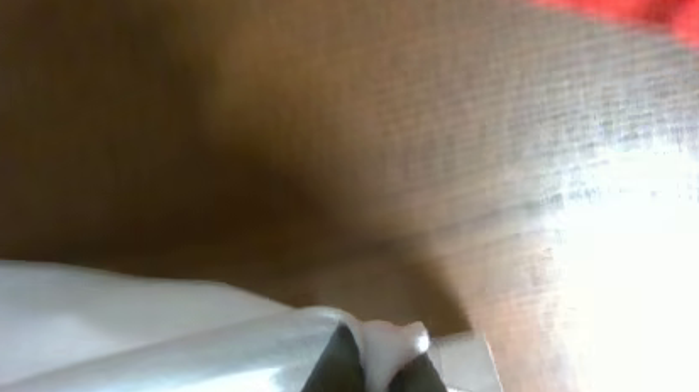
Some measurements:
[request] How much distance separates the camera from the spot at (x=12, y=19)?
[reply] 13 centimeters
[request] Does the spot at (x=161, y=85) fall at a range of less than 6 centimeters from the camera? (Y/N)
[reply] N
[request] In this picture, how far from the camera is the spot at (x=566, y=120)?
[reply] 14 centimeters
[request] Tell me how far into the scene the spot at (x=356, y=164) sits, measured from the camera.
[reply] 15 centimeters
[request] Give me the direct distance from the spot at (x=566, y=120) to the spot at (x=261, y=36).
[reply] 8 centimeters
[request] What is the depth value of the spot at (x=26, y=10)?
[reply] 13 centimeters
